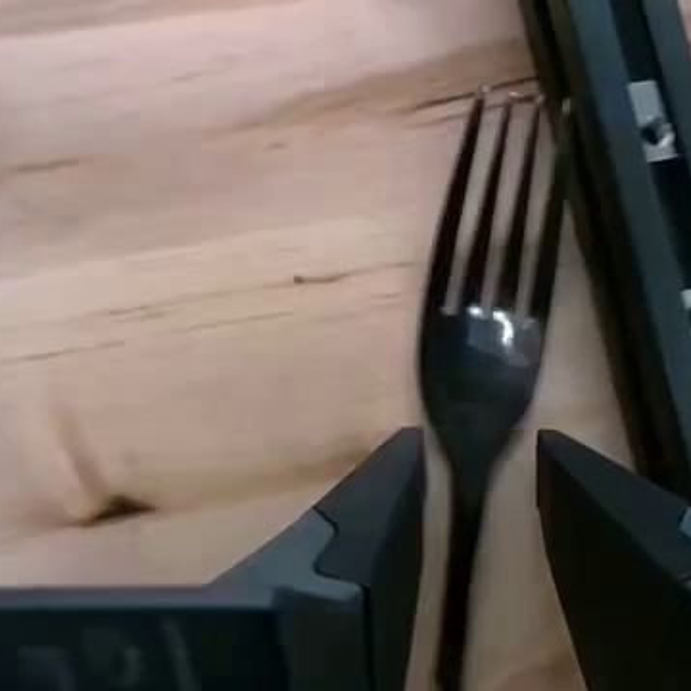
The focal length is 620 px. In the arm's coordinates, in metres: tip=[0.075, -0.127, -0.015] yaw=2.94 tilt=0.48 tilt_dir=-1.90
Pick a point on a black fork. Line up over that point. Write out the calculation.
Black fork: at (486, 365)
Spot straight below the gripper: (486, 449)
Error right in the picture ≈ 0.000 m
Error up in the picture ≈ 0.014 m
Picture right, in the arm's axes = (cos(yaw), sin(yaw)) = (cos(2.94), sin(2.94)) = (-0.980, 0.200)
Picture up, in the arm's axes = (-sin(yaw), cos(yaw)) = (-0.200, -0.980)
Move = error right × picture right + error up × picture up = 0.000 × (-0.980, 0.200) + 0.014 × (-0.200, -0.980) = (-0.003, -0.014) m
Target = tip + move = (0.075, -0.127) + (-0.003, -0.014) = (0.072, -0.141) m
Length of the move = √((-0.003)² + (-0.014)²) = 0.014 m
Lined up already (within 0.02 m)? 0.014 < 0.02, so yes
